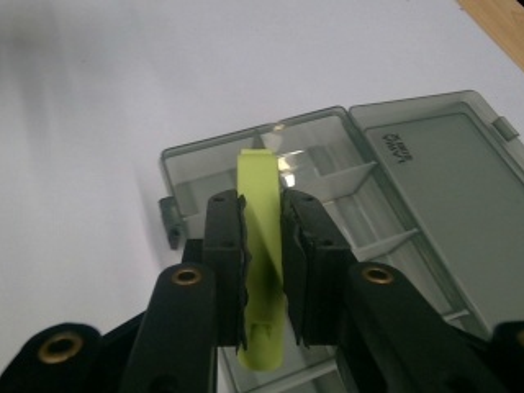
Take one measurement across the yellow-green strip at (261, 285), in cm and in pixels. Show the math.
Physical span: about 5.6 cm
Opposite edges: (260, 149), (262, 370)
Apparent span = sqrt((262 - 260)^2 + (370 - 149)^2) = 221 px
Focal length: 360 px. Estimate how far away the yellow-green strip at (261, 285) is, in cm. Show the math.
Distance from the camera = focal length * physical span / apparent span = 360 * 5.6 / 221 = 9.1 cm
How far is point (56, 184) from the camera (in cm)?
25.5
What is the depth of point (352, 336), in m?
0.066
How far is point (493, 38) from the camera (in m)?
0.369
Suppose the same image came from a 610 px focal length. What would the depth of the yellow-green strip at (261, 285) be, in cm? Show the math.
Distance from the camera = focal length * physical span / apparent span = 610 * 5.6 / 221 = 15.5 cm
